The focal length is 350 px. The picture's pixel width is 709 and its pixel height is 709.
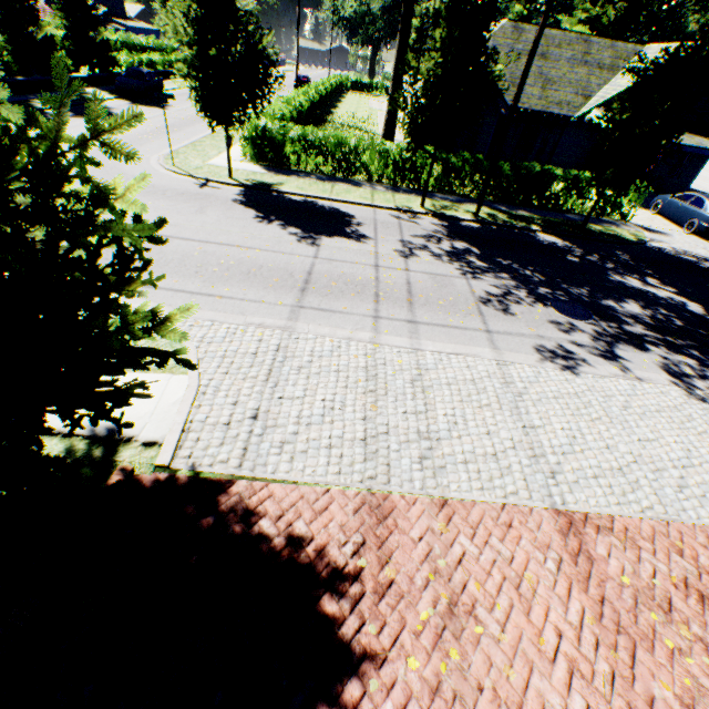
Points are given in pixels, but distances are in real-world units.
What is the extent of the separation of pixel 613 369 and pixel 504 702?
23.3 ft

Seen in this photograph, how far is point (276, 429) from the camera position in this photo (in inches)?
217

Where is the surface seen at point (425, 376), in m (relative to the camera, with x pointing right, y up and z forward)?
(1.39, -0.42, 6.88)

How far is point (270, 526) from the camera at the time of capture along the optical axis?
432cm

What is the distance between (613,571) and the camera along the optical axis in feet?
14.6

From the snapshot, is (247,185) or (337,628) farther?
(247,185)

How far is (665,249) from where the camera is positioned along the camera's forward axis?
15.3 meters

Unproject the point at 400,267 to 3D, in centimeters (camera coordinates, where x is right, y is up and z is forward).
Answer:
(136, 258, 1052)

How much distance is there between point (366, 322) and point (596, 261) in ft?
34.2

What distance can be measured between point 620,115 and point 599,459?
1389 cm

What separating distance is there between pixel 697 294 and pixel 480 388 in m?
11.0

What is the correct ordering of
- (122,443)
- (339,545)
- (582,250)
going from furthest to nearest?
(582,250)
(122,443)
(339,545)

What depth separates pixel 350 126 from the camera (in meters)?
29.1

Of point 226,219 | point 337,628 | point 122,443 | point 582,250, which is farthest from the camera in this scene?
point 582,250

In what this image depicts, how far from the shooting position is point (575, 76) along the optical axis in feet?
78.1

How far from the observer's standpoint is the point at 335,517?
14.9ft

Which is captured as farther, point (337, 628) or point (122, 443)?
point (122, 443)

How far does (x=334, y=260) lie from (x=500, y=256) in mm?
6016

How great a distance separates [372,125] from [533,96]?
13800 millimetres

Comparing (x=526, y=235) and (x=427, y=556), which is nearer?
(x=427, y=556)

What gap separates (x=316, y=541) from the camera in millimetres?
4246

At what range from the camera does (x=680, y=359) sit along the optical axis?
8.68m

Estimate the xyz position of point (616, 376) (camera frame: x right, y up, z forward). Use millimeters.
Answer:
(5754, -474, 7785)
